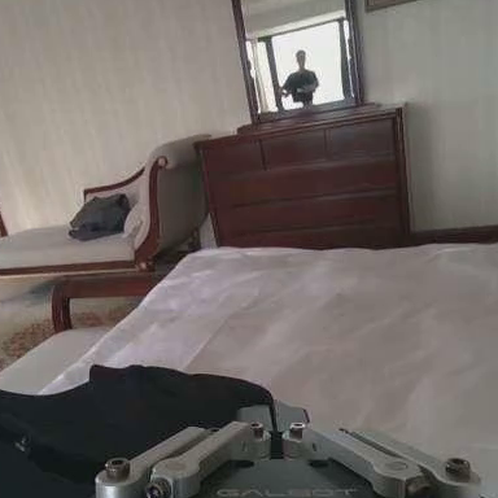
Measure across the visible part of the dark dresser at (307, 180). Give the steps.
Actual size: about 112.8 cm
Edges: (206, 186), (404, 175)
Apparent size = sqrt((404 - 206)^2 + (186 - 175)^2) = 198 px
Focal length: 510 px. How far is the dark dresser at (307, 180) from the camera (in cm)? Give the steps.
Distance from the camera = focal length * actual size / apparent size = 510 * 112.8 / 198 = 290.5 cm
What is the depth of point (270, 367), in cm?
85.4
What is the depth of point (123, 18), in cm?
328.8
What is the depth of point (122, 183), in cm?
368.8
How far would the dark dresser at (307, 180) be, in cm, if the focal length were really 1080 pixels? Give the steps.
Distance from the camera = focal length * actual size / apparent size = 1080 * 112.8 / 198 = 615.3 cm
